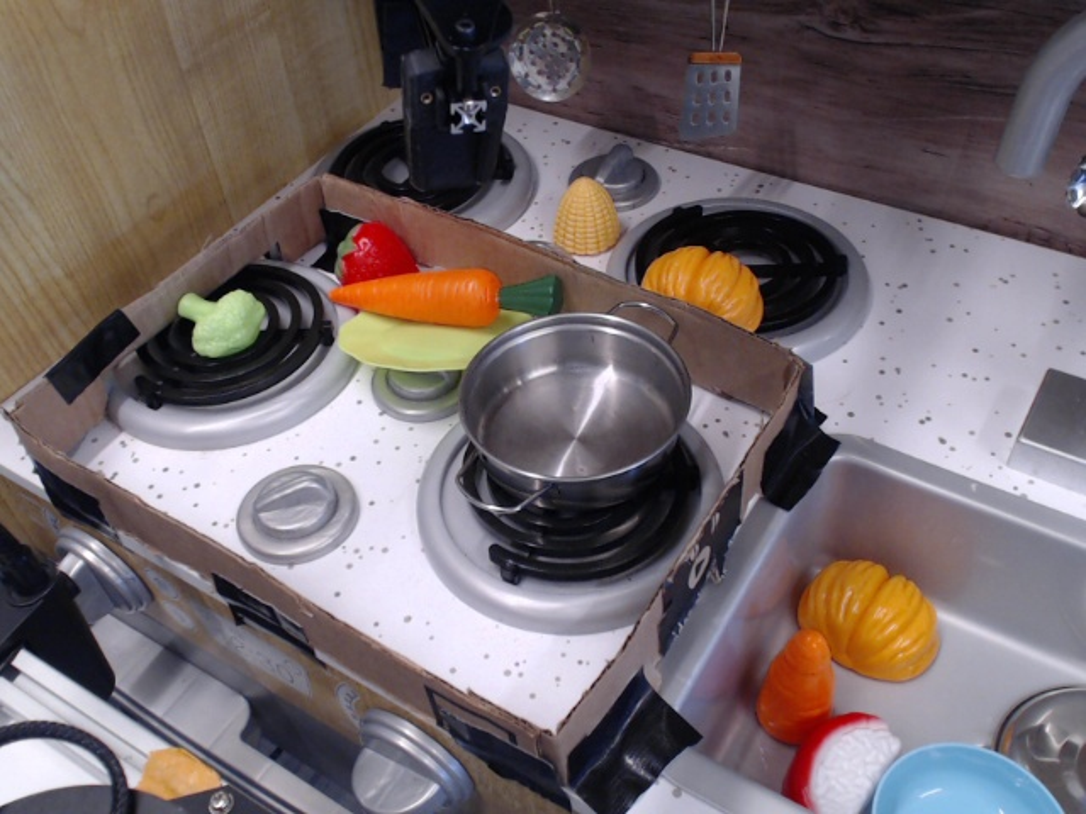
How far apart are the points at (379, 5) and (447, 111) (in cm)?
6.7
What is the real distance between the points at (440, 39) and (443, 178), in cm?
5.8
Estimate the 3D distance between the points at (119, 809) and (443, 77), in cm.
21.5
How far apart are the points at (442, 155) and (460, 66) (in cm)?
5.1
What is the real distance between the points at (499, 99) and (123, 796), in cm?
21.7
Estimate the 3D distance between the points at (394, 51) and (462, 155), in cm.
5.7
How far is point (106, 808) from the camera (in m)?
0.270
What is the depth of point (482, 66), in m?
0.274
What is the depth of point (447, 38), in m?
0.277
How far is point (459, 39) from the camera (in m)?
0.277
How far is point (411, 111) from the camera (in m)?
0.299
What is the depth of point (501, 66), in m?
0.296
